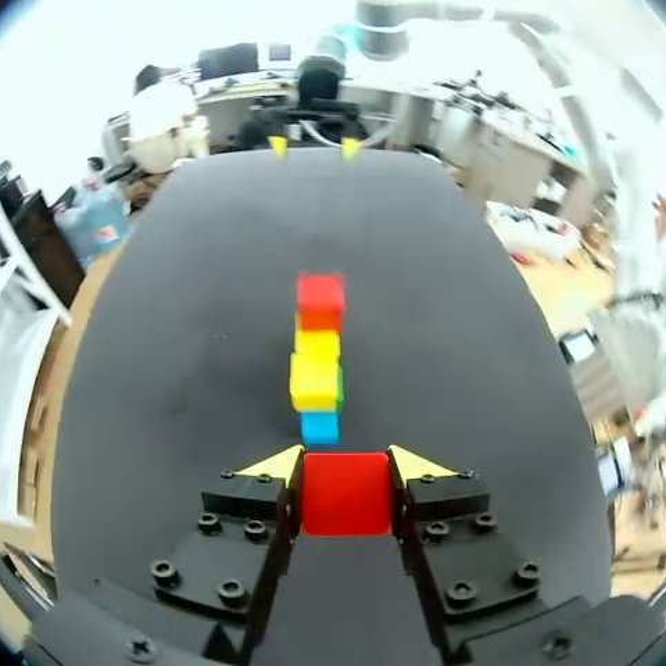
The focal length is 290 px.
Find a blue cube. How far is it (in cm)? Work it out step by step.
Pixel: (318, 423)
Opposite edges: (301, 429), (337, 429)
Size in pixels = 337 - 301 = 36 px
Physical size ≈ 3.0 cm
Distance from the camera = focal length * physical size / size in pixels = 290 * 3.0 / 36 = 24.2 cm
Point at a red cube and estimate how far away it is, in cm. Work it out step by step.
Pixel: (321, 292)
Opposite edges: (321, 275), (321, 329)
Size in pixels = 329 - 275 = 54 px
Physical size ≈ 3.9 cm
Distance from the camera = focal length * physical size / size in pixels = 290 * 3.9 / 54 = 20.9 cm
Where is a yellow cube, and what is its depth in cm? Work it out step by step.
Pixel: (311, 380)
Opposite edges: (314, 357), (314, 410)
Size in pixels = 410 - 357 = 53 px
Physical size ≈ 3.7 cm
Distance from the camera = focal length * physical size / size in pixels = 290 * 3.7 / 53 = 20.2 cm
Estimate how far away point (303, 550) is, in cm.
20.1
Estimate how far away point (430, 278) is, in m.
0.392
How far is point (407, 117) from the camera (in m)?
2.128
